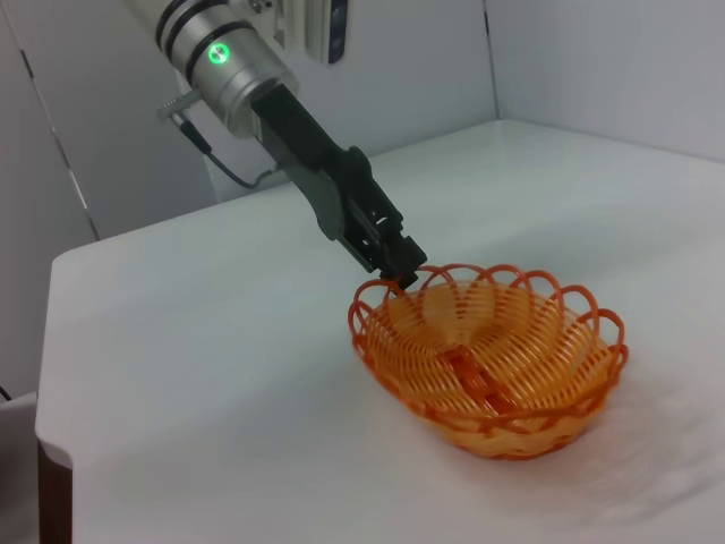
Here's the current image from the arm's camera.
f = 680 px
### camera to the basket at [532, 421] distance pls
30.2 centimetres from the camera.

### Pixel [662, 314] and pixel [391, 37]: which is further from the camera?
The more distant is pixel [391, 37].

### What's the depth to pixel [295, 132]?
About 38.7 centimetres from the camera.

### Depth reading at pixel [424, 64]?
Somewhere near 89.2 centimetres.

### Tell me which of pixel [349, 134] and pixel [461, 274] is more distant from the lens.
Pixel [349, 134] is the more distant one.

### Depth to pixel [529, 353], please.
I'd estimate 38.4 centimetres.

